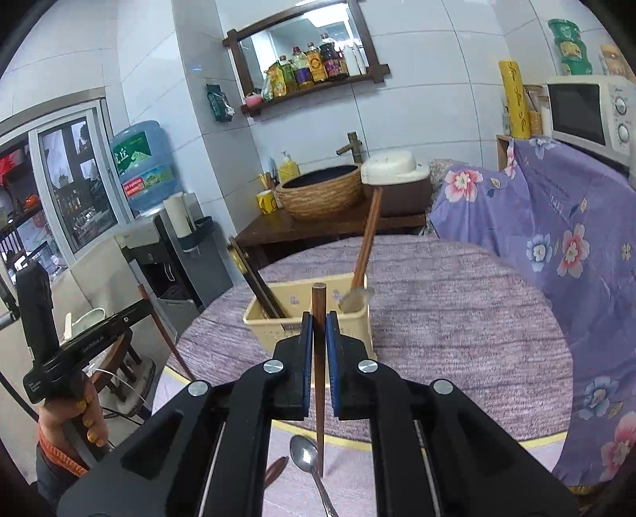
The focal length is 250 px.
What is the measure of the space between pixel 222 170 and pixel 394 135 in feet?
2.71

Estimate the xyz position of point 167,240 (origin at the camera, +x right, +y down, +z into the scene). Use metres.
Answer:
(-0.617, -0.068, 0.862)

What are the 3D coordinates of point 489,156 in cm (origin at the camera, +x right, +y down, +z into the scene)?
(86.2, -50.8, 93.6)

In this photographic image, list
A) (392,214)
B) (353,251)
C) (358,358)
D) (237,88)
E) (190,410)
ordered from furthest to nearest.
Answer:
(237,88) > (392,214) > (353,251) > (358,358) > (190,410)

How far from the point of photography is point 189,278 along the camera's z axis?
0.97 m

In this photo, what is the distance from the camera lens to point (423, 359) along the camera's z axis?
0.32 m

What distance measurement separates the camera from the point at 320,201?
870 mm

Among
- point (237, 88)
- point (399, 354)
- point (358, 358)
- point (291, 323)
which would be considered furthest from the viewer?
point (237, 88)

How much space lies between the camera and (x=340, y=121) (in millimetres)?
1071

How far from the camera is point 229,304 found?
58.9cm

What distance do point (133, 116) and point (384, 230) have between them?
138.1 cm

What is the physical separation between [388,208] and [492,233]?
36.1 cm

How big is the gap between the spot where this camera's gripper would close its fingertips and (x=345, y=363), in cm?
5.2

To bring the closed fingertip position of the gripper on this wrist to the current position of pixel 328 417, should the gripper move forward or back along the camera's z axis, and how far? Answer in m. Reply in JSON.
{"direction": "forward", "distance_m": 0.149}

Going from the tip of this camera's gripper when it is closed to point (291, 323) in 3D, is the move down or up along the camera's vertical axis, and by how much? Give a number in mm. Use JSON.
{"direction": "down", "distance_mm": 34}

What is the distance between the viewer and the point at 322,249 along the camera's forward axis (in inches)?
27.97

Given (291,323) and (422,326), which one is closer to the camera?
(291,323)

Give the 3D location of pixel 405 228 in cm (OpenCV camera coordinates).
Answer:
(29.8, -10.0, 80.4)

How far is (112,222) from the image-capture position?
2.935 ft

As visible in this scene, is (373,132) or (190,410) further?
(373,132)

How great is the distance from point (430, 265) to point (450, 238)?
27.9 cm

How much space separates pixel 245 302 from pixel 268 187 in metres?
0.86

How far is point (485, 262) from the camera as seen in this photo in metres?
0.44

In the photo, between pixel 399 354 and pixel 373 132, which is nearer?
pixel 399 354

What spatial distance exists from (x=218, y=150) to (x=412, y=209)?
85.2 cm

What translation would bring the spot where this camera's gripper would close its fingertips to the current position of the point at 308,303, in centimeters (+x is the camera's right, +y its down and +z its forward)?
(-1.5, 2.5, 19.5)

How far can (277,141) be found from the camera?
1.20 meters
